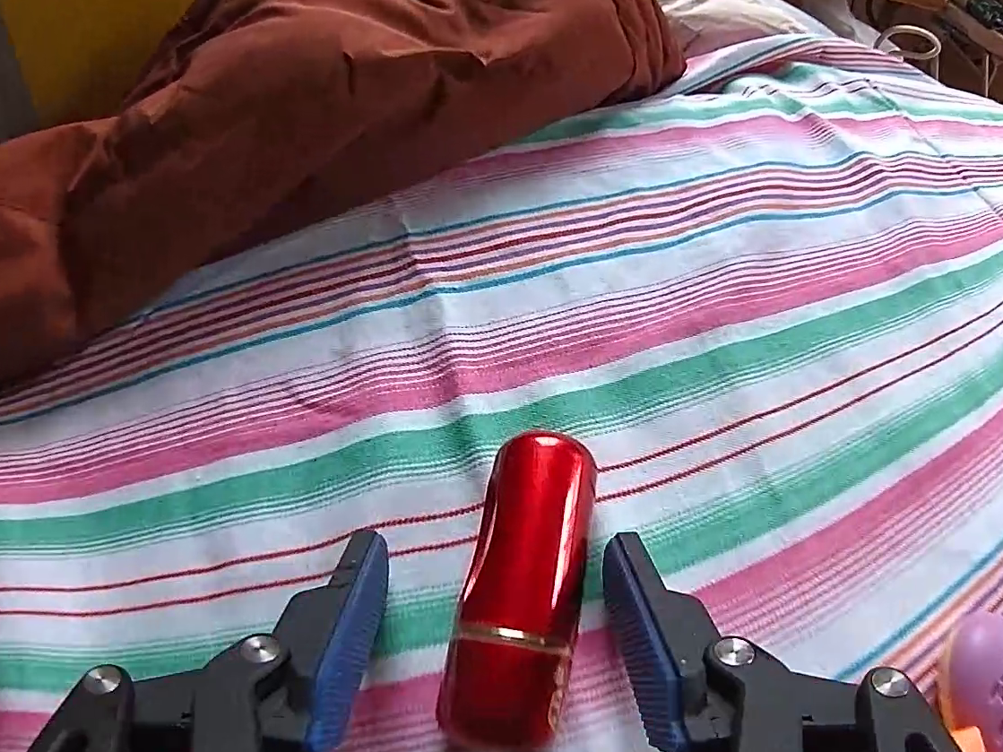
Query: How wide is the red metal cylinder at (518, 616), for grasping purposes?
Result: 2.4cm
Query: I need the actual distance from the red metal cylinder at (518, 616) to the brown quilt at (433, 4), not the on-screen one.
Result: 24.1cm
Query: If I'm looking through this camera, how far away is the brown quilt at (433, 4)?
Result: 19.9cm
